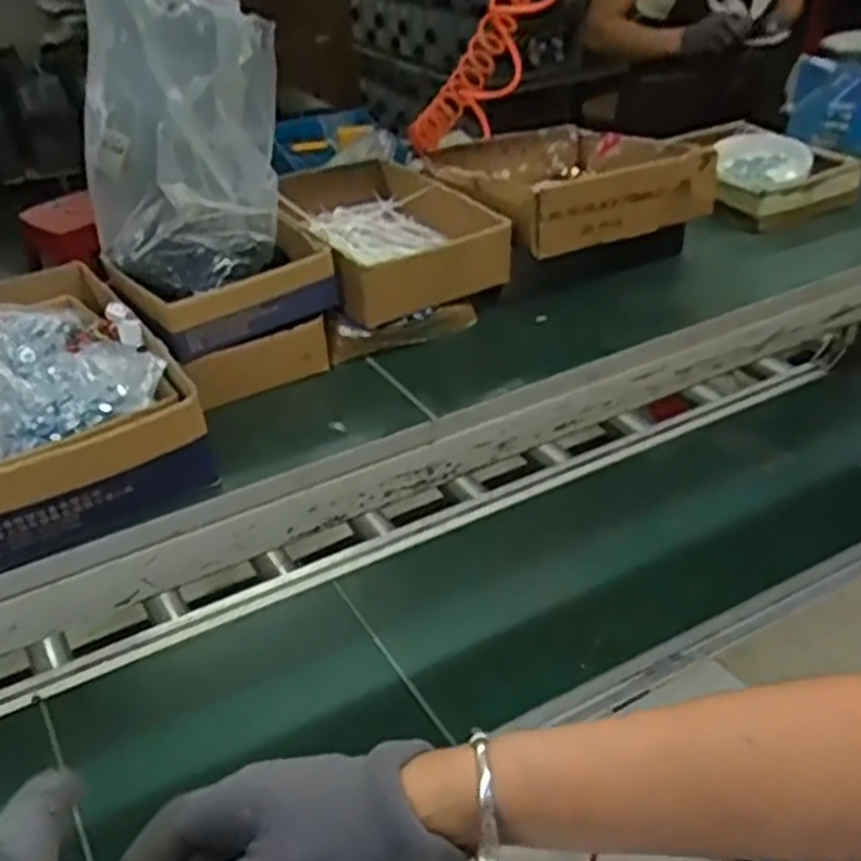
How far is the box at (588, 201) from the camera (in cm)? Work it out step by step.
Edge pixels: (453, 188), (711, 145)
Actual span ≈ 22.9 cm
Span in the image = √((711 - 453)² + (188 - 145)²) = 262 px
Focal length ≈ 870 px
Distance = focal length × actual span / span in the image = 870 × 22.9 / 262 = 76.0 cm
